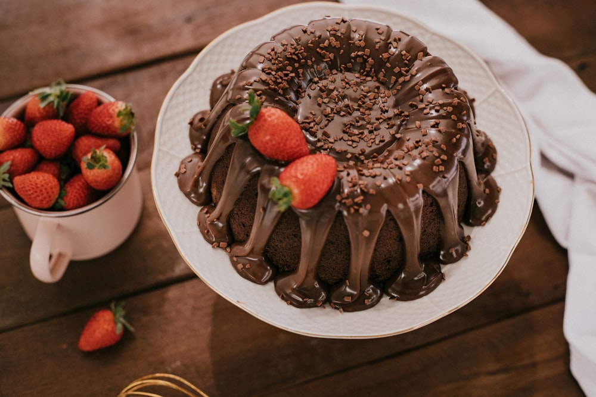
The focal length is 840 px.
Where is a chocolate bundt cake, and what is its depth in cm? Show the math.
Location: (371, 153)
Edge pixels: (183, 160), (490, 172)
Span in the image = √((490 - 183)² + (172 - 160)²) = 307 px
True span ≈ 21.1 cm
Depth = focal length × true span / span in the image = 840 × 21.1 / 307 = 57.7 cm
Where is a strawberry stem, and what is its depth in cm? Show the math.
Location: (251, 114)
Edge pixels: (235, 136), (257, 97)
Span in the image = √((257 - 235)² + (136 - 97)²) = 45 px
True span ≈ 2.7 cm
Depth = focal length × true span / span in the image = 840 × 2.7 / 45 = 50.4 cm
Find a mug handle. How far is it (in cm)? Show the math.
Location: (49, 251)
Edge pixels: (49, 282), (50, 219)
Span in the image = √((50 - 49)² + (282 - 219)²) = 63 px
True span ≈ 4.6 cm
Depth = focal length × true span / span in the image = 840 × 4.6 / 63 = 61.3 cm
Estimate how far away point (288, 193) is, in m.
0.510
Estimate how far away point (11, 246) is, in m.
0.681
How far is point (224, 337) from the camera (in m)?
0.653
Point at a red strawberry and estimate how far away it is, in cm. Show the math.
Location: (272, 132)
Edge pixels: (230, 119), (306, 155)
Span in the image = √((306 - 230)² + (155 - 119)²) = 84 px
True span ≈ 5.3 cm
Depth = focal length × true span / span in the image = 840 × 5.3 / 84 = 53.0 cm
